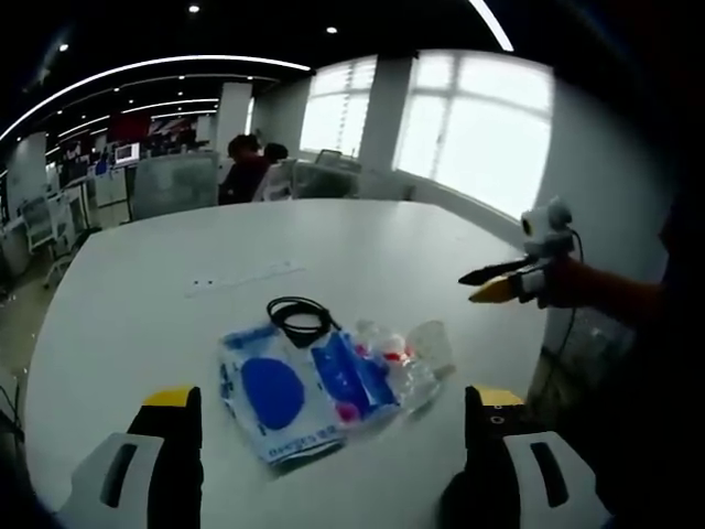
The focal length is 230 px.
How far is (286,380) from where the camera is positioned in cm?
29.5

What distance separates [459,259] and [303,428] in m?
0.783

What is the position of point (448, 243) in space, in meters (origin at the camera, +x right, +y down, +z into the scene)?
(0.460, -0.153, 0.933)

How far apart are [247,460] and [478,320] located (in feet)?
1.809

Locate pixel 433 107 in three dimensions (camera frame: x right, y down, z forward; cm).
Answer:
(107.5, -202.0, 206.5)

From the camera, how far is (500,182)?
175.1cm

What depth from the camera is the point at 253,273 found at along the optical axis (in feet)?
1.698

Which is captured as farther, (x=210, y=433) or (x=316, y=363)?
(x=316, y=363)

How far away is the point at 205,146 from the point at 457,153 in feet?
17.845

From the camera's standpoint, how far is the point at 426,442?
246 mm

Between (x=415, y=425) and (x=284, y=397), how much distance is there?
0.186m

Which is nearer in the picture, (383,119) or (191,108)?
(383,119)

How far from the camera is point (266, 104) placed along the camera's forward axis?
484.5 centimetres

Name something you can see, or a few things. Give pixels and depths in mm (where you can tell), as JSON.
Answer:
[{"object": "thin white strip", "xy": [242, 278], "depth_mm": 495}, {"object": "clear wrapper", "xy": [432, 344]}, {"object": "white table", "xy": [364, 237], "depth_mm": 805}, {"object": "blue packet", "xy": [347, 379], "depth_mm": 297}, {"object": "coiled black cable", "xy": [297, 317]}, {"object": "red label", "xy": [391, 358], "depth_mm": 317}]

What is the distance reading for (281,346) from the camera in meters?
0.344

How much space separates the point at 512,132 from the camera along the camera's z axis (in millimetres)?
1450

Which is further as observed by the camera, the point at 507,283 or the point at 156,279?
the point at 156,279

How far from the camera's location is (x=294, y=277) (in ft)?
1.755
